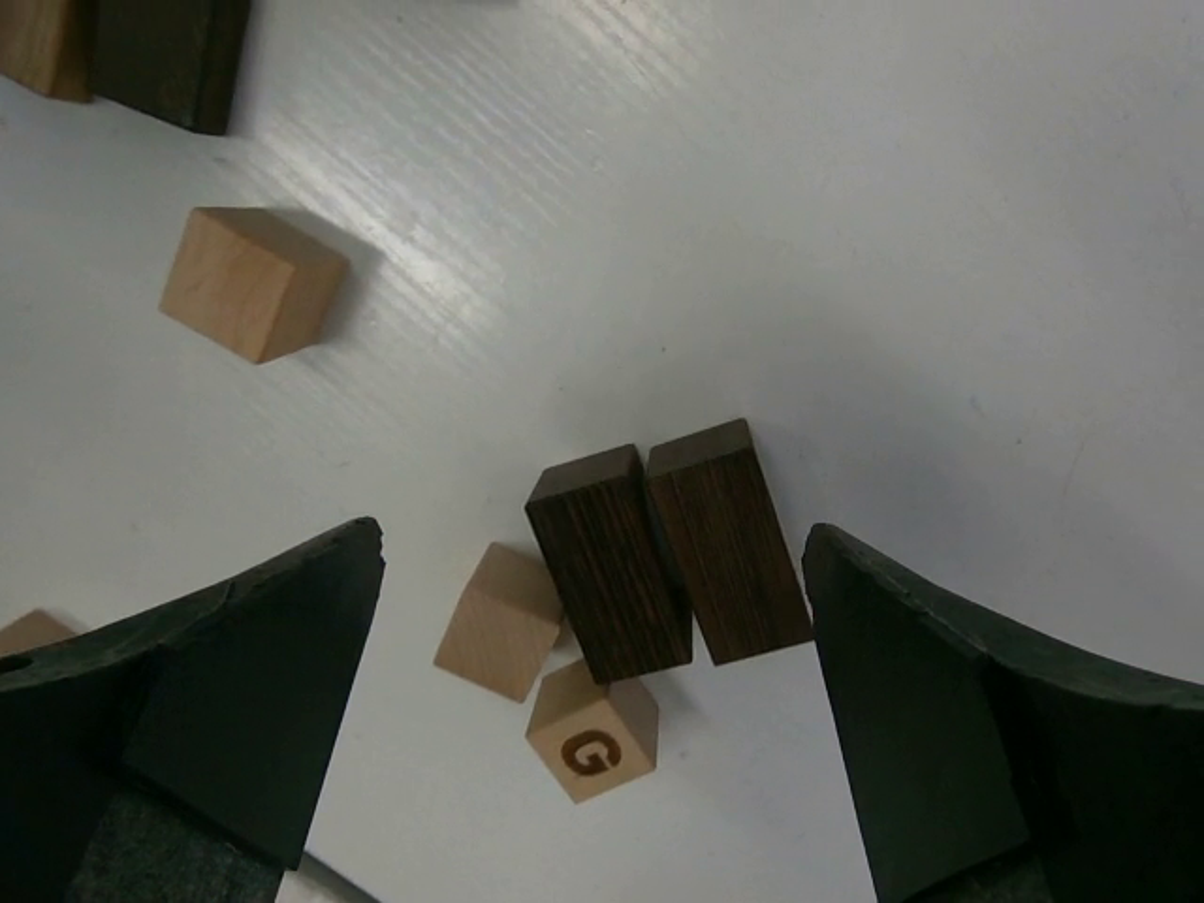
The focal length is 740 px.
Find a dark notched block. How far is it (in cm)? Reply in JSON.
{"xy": [587, 512], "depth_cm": 19.7}
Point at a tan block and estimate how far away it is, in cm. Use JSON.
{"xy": [503, 629], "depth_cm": 21.1}
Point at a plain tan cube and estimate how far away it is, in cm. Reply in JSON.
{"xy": [253, 283], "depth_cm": 18.5}
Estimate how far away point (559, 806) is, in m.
0.265
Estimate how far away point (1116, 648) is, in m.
0.226
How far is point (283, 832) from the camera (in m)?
0.108
